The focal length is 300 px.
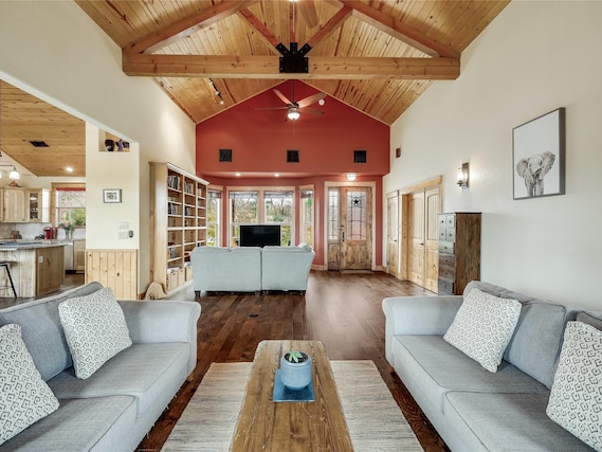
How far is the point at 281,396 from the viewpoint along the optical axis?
1.50 meters

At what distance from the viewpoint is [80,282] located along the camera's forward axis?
654cm

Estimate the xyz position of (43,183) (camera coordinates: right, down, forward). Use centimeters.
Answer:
(-671, -110, 774)

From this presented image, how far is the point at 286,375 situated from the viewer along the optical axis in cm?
155

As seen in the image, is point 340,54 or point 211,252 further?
point 340,54

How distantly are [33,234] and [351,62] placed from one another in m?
8.81

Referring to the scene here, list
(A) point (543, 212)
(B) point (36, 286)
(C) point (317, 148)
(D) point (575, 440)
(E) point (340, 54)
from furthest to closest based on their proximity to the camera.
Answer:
(C) point (317, 148)
(E) point (340, 54)
(B) point (36, 286)
(A) point (543, 212)
(D) point (575, 440)

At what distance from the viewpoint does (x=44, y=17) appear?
298cm

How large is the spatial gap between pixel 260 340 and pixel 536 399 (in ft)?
8.15

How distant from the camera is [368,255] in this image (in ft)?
27.2

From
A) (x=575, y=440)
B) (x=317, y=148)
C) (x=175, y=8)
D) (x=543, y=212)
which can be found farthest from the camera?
(x=317, y=148)

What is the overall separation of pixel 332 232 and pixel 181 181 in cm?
420

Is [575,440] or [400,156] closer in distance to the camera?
[575,440]

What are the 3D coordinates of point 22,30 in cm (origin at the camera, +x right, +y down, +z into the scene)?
(-257, -181, 274)

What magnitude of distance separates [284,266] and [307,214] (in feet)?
11.8

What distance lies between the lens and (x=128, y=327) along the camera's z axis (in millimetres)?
2195

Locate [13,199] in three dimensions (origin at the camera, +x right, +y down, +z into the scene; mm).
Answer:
(-7085, -651, 7306)

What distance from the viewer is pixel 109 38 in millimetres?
4121

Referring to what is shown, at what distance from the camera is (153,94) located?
5316 millimetres

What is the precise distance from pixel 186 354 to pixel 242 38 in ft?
18.7

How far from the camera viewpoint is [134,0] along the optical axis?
378cm

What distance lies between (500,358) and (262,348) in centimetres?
154

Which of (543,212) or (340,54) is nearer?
(543,212)
